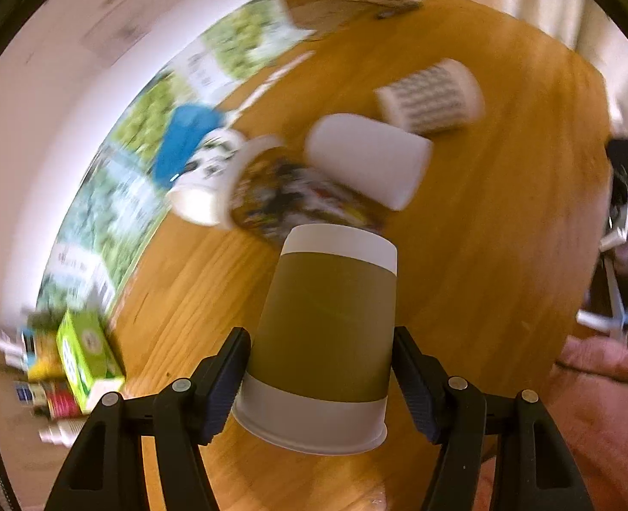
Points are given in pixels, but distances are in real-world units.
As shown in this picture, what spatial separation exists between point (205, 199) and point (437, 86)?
0.22 meters

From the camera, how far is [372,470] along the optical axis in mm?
167

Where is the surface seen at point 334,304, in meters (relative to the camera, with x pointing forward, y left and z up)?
(0.081, -0.006, -0.015)

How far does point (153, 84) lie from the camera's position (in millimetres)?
254

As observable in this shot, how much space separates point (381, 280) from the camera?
91 millimetres

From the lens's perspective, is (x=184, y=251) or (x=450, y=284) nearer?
(x=450, y=284)

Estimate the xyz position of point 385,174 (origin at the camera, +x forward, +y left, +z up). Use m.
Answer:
(0.178, -0.051, 0.058)

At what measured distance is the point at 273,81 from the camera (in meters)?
0.31

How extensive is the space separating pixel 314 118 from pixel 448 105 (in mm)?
150

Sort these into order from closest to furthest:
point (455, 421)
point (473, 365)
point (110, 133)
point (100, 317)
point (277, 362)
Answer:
point (455, 421), point (277, 362), point (473, 365), point (110, 133), point (100, 317)

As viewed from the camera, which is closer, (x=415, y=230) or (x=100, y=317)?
(x=415, y=230)

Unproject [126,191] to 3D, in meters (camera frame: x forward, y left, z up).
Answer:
(0.322, 0.288, 0.100)

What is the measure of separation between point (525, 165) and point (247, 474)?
0.42 m

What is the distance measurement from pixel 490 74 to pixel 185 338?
49.3cm

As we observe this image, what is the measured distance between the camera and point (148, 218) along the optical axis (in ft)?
1.02

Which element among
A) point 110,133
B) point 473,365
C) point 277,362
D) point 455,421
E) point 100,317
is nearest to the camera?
point 455,421

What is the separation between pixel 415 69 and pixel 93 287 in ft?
1.89

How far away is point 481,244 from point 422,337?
0.09 metres

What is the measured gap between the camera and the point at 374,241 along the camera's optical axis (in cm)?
9.6

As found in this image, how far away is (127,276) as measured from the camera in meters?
0.30

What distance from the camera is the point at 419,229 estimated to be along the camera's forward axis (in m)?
0.21

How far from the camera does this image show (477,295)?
182 millimetres

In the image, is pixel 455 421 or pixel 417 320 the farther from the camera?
pixel 417 320
